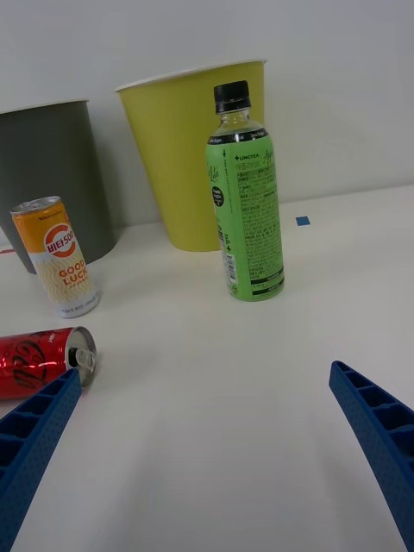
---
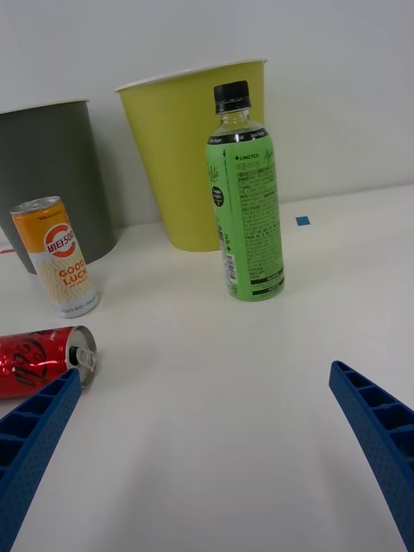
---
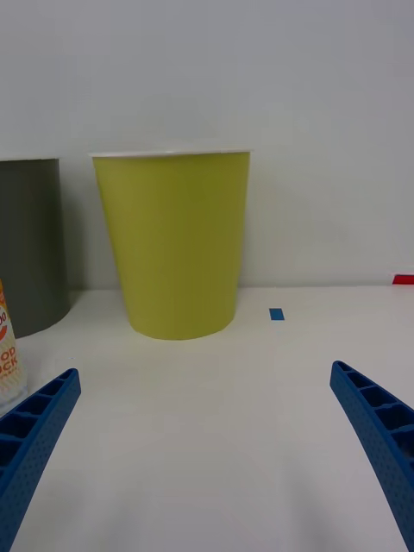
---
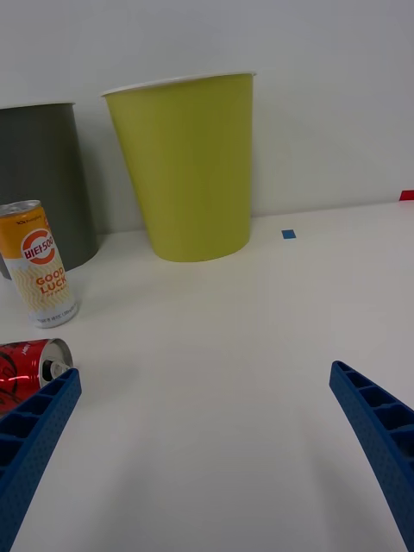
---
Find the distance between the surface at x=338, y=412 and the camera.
0.234 m
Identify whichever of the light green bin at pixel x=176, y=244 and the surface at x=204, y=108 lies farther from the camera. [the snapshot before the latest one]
the surface at x=204, y=108
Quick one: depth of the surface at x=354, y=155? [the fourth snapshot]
0.584 m
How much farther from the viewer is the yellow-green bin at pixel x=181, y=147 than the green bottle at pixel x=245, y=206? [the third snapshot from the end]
0.114 m
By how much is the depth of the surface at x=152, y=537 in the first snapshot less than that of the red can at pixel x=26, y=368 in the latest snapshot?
0.068 m
